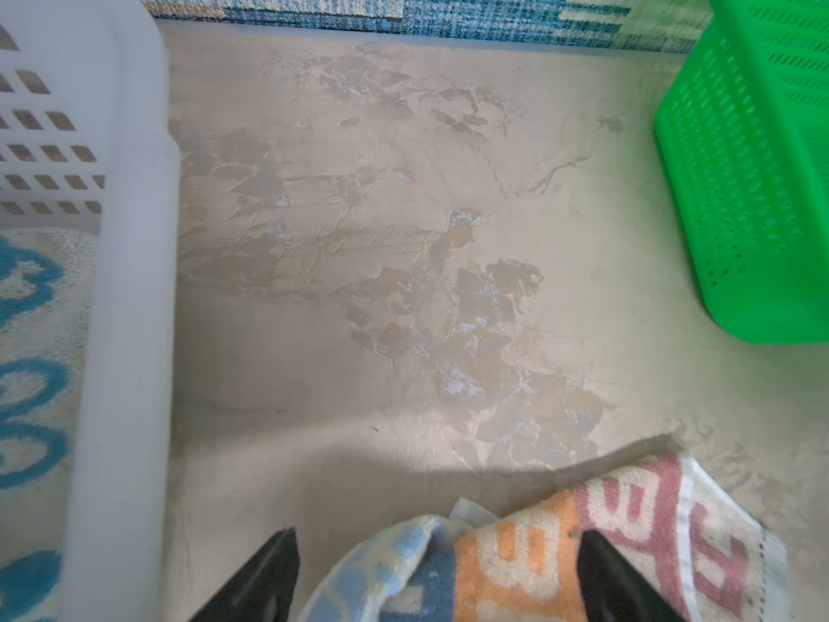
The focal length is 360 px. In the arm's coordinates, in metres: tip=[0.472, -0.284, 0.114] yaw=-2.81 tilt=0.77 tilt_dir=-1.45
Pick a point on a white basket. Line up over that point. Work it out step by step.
White basket: pixel (61, 152)
Where the gripper would land: (397, 468)
Gap right in the image: about -0.148 m
Gap up in the image: about 0.126 m
Image right, in the arm's axes = (cos(yaw), sin(yaw)) = (cos(-2.81), sin(-2.81)) = (-0.946, -0.326)
Image up, in the arm's axes = (-sin(yaw), cos(yaw)) = (0.326, -0.946)
Move = gap right * image right + gap up * image up = -0.148 * (-0.946, -0.326) + 0.126 * (0.326, -0.946) = (0.181, -0.071) m
Target = tip + move = (0.472, -0.284) + (0.181, -0.071) = (0.653, -0.355) m
Distance to move = sqrt(0.181^2 + (-0.071)^2) = 0.194 m
Lined up to begin with (within 0.02 m)? 0.194 >= 0.02, so no
